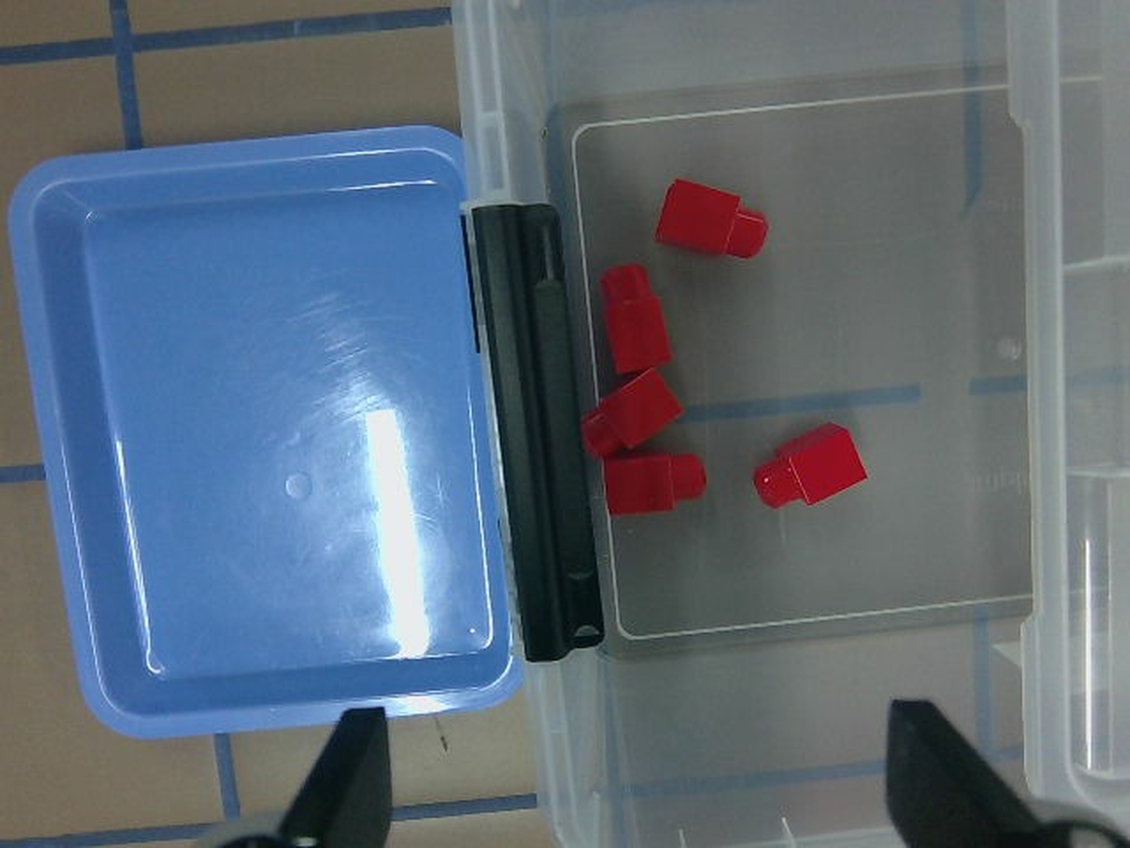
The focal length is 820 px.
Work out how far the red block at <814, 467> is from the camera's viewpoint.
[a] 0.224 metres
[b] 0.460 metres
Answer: [b] 0.460 metres
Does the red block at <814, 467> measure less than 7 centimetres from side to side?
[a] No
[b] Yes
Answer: [b] Yes
